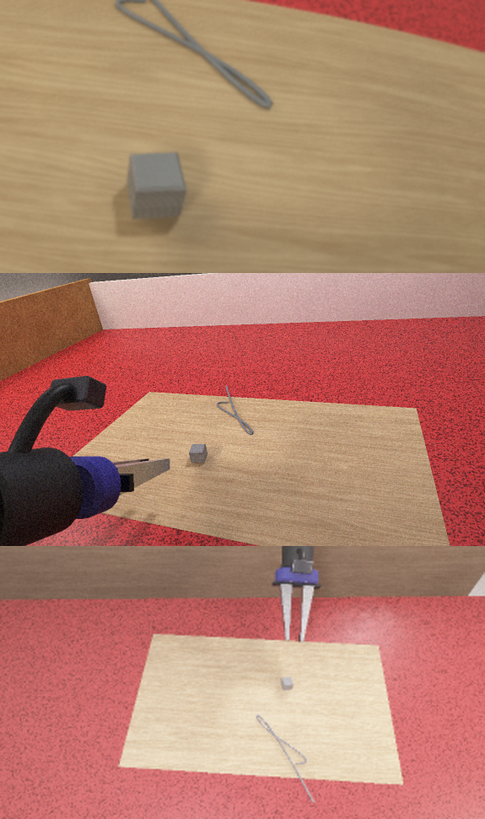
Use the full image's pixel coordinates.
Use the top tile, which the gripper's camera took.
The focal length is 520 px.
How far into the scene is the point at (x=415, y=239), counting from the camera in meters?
around 0.252 m
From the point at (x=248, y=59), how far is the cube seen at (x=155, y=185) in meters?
around 0.145 m
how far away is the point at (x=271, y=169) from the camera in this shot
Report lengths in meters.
around 0.263 m
